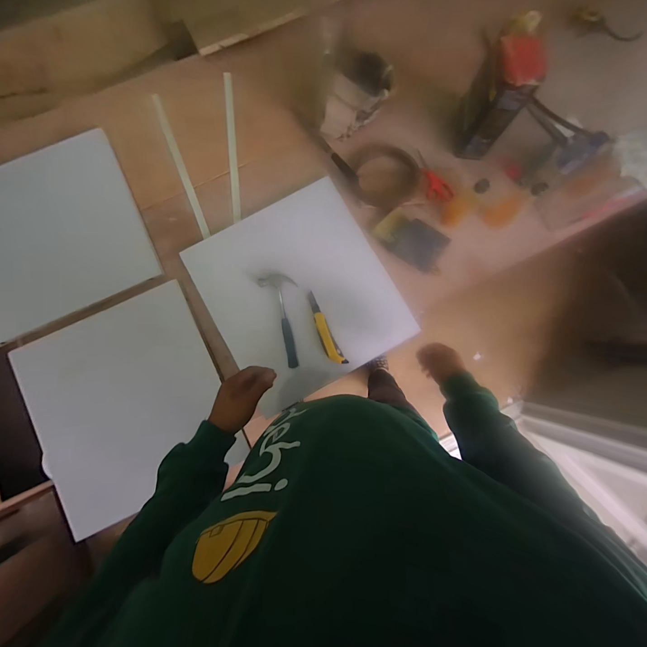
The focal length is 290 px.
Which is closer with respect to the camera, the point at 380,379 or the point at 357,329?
the point at 357,329

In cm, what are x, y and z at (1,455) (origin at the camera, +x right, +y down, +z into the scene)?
(-114.6, 47.1, 104.7)

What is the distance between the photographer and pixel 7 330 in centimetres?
83.0

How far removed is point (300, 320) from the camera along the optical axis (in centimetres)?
77.1

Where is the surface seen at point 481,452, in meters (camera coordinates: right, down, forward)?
(0.248, 0.203, 0.463)

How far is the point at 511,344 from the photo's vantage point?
1385mm

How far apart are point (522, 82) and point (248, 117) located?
27.00 inches

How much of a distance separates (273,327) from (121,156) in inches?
24.72

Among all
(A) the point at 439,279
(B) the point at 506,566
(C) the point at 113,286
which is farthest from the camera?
(C) the point at 113,286

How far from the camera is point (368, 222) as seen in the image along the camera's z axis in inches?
32.35

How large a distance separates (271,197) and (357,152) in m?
0.37

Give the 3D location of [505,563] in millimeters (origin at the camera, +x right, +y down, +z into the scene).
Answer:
(150, 198, 242)

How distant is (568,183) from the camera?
74.6 cm

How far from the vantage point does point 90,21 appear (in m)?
1.16

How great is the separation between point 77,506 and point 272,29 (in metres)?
1.45

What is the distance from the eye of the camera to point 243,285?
2.493ft

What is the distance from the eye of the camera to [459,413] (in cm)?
51.1

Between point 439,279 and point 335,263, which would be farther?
point 439,279

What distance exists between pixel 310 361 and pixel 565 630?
2.051 ft

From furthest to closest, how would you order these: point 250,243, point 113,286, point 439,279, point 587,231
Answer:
point 587,231, point 113,286, point 439,279, point 250,243

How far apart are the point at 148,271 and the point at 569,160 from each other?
1.33 metres

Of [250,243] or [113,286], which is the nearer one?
[250,243]

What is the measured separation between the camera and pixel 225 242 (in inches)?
29.04
